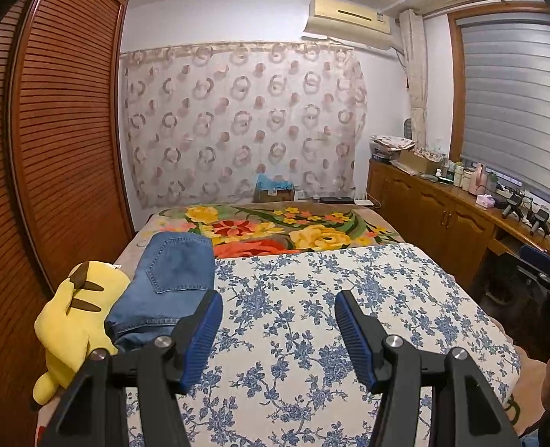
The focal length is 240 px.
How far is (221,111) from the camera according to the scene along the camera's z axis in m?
1.87

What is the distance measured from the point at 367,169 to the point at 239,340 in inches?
92.18

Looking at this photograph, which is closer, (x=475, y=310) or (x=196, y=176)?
(x=475, y=310)

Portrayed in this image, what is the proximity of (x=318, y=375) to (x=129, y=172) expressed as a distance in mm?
2305

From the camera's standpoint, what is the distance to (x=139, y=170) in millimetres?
1930

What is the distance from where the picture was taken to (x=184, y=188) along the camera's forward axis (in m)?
2.09

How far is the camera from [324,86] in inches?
73.98

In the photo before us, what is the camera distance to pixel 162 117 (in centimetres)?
177.7

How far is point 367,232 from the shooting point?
4.072 ft

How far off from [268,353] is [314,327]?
88 mm

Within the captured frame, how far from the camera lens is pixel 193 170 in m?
2.03

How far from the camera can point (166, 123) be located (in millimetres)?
1808

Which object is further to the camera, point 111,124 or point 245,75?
point 245,75

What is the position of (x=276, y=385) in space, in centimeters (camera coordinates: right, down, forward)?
(0.1, 20.7, 25.1)

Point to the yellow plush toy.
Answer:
[70,325]

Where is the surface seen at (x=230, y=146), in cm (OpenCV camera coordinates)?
(-39.5, -69.0, 201.0)

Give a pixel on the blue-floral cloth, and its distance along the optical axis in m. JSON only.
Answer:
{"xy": [320, 287], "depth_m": 0.433}

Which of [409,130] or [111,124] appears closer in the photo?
[111,124]

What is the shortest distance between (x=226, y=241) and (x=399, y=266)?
84.1 centimetres
